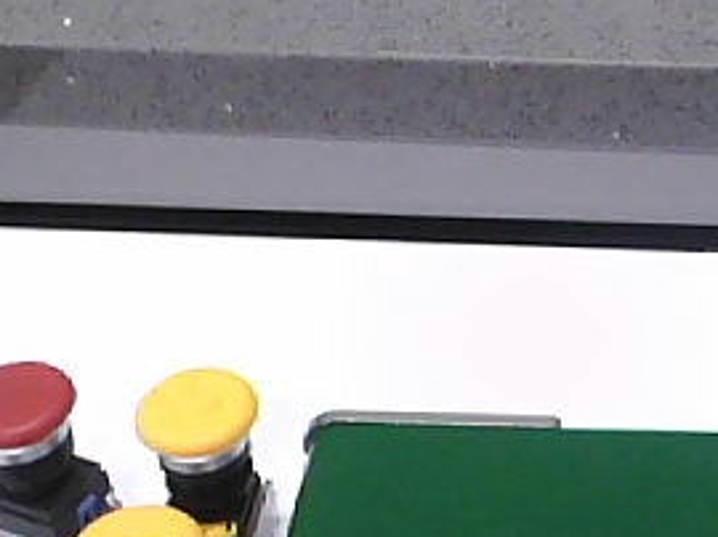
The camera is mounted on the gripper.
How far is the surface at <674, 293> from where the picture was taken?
22.0 inches.
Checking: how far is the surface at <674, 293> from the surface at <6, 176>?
12.2 inches.
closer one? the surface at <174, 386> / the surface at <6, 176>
The surface at <174, 386>.
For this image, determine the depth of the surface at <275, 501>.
18.4 inches.
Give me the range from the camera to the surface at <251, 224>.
24.7 inches.
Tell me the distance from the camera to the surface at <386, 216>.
24.1 inches.
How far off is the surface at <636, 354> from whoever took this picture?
20.8 inches.
